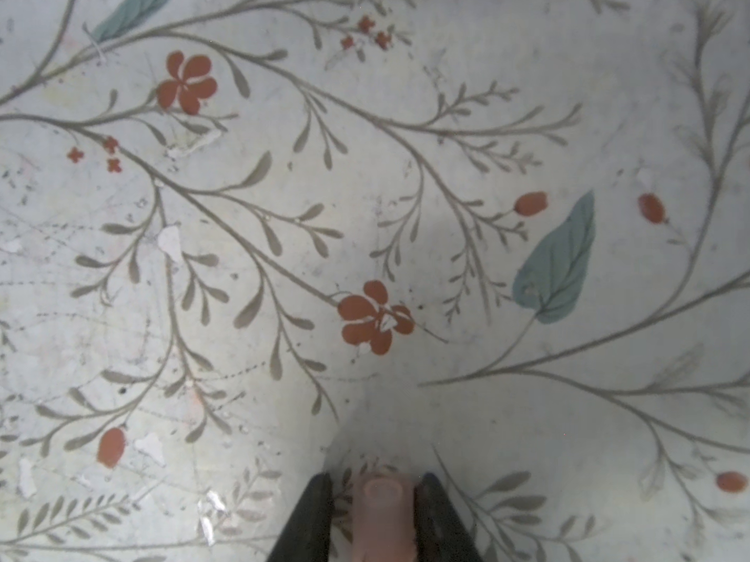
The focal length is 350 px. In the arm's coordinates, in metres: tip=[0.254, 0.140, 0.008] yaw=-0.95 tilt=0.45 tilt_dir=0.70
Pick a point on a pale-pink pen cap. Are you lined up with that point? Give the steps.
Pale-pink pen cap: at (384, 543)
Going straight down, the gripper lands at: (371, 491)
Gap right in the image ≈ 0.003 m
Gap up in the image ≈ -0.013 m
Image right, in the arm's axes = (cos(yaw), sin(yaw)) = (cos(-0.95), sin(-0.95)) = (0.582, -0.813)
Image up, in the arm's axes = (-sin(yaw), cos(yaw)) = (0.813, 0.582)
Move = gap right × image right + gap up × image up = 0.003 × (0.582, -0.813) + (-0.013) × (0.813, 0.582) = (-0.009, -0.010) m
New position = tip + move = (0.254, 0.140) + (-0.009, -0.010) = (0.245, 0.130) m
Distance to move = √((-0.009)² + (-0.010)²) = 0.013 m
Lined up (within 0.02 m)? 0.013 < 0.02, so yes
